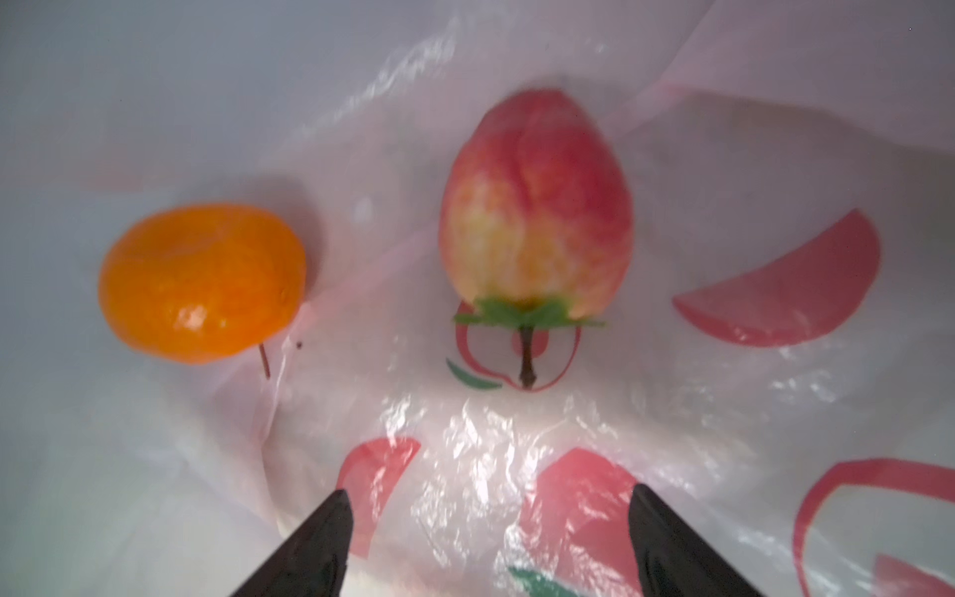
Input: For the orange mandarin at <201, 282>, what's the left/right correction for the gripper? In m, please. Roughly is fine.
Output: Something like 0.10 m left.
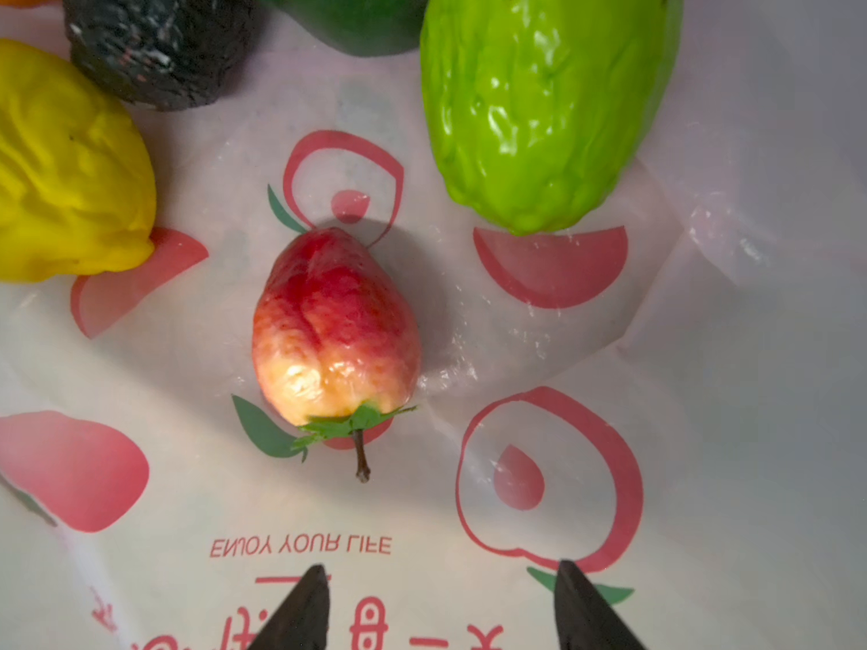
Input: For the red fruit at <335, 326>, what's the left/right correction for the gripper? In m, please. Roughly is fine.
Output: Something like 0.03 m left.
